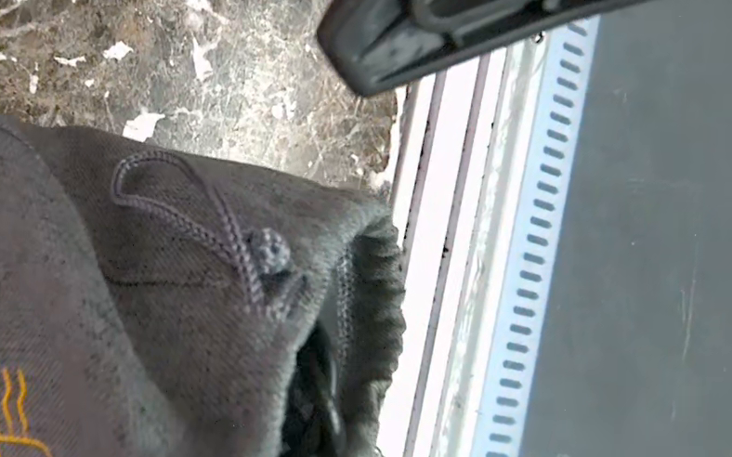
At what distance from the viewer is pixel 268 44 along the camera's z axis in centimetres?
33.5

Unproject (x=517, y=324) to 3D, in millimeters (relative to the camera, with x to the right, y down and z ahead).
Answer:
(90, 57, 442)

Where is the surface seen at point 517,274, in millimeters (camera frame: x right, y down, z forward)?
(90, 27, 439)

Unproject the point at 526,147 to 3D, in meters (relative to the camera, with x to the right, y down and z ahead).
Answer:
(0.095, -0.050, 0.437)

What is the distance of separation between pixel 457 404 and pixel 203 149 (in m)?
0.221

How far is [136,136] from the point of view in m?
0.297

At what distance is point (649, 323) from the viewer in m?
0.510

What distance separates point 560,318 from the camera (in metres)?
0.462

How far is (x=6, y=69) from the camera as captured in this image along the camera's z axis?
25.9 centimetres

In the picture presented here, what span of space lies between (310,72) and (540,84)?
6.47 inches

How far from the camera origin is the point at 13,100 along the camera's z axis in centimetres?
26.2

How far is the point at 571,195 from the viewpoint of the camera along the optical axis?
18.15 inches

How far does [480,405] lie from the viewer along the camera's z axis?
42.9 centimetres

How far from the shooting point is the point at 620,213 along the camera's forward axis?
1.601ft

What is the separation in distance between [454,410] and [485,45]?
0.341 m
